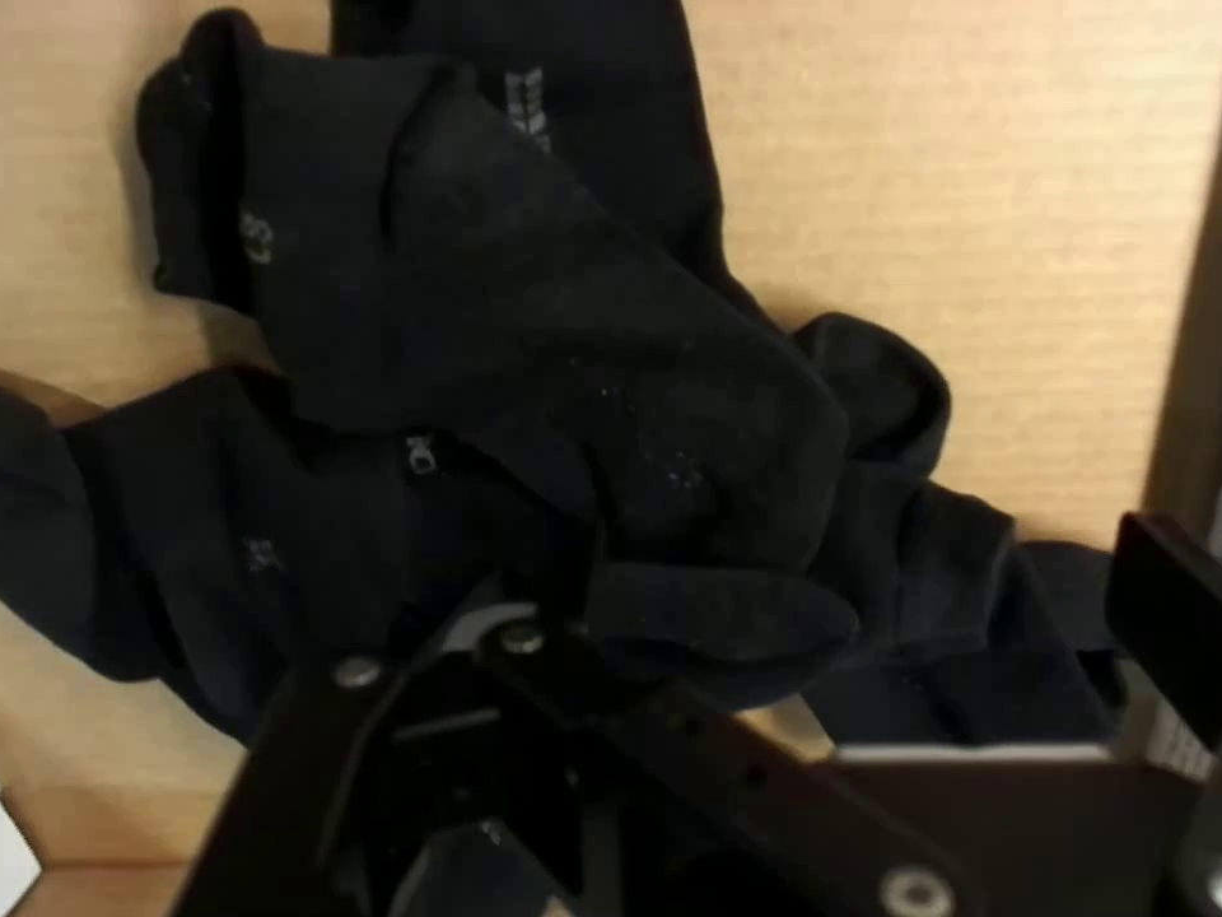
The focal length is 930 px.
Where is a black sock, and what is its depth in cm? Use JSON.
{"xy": [474, 313], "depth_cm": 20.6}
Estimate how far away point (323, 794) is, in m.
0.088
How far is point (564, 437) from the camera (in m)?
0.225
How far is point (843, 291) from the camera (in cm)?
23.4
